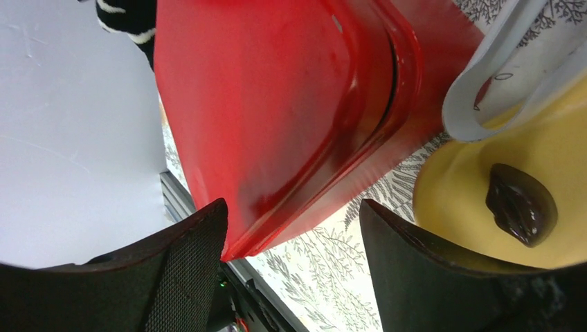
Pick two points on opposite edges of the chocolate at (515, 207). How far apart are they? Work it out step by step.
Actual span ~ 2.2 cm
Opposite edges: (501, 229), (535, 178)
Span in the image = sqrt((535 - 501)**2 + (229 - 178)**2) = 61 px
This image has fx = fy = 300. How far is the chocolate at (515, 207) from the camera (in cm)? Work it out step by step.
Depth = focal length * actual span / span in the image = 300 * 2.2 / 61 = 10.8 cm
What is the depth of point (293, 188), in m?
0.113
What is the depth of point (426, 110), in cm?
10.1
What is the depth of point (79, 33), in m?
0.430
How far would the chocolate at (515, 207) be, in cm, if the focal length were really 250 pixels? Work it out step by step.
Depth = focal length * actual span / span in the image = 250 * 2.2 / 61 = 9.0 cm
